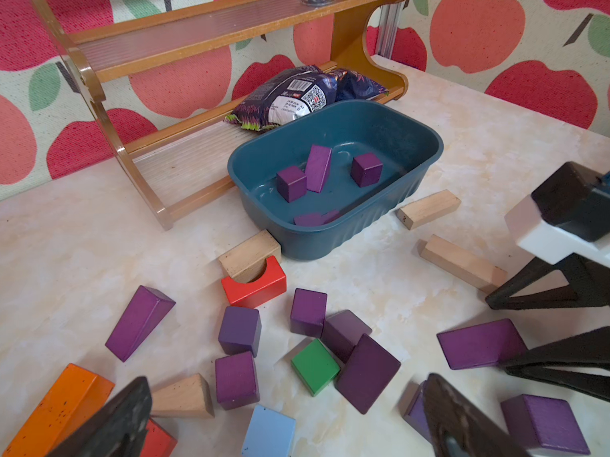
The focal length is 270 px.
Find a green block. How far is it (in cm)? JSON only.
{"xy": [316, 366], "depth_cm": 21.9}
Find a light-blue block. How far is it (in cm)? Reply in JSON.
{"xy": [268, 431], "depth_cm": 18.1}
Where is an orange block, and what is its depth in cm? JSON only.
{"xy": [60, 409], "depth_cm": 19.4}
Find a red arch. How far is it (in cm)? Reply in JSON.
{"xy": [252, 287], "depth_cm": 25.2}
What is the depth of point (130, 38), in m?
0.310
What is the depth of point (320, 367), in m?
0.218
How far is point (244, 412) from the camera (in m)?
0.215
